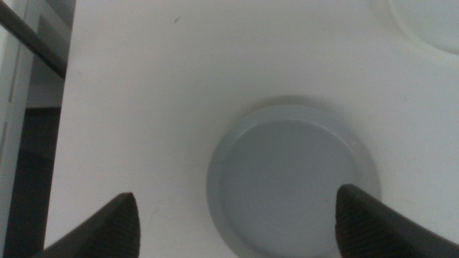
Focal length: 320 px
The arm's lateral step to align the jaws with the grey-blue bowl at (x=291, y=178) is 6.6 centimetres to the right.
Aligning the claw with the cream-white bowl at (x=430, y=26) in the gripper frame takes 26.1 centimetres to the right and 4.6 centimetres up.
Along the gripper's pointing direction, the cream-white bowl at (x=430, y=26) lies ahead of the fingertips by 34.7 centimetres.
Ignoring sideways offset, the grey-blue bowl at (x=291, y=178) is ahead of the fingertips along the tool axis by 21.8 centimetres.
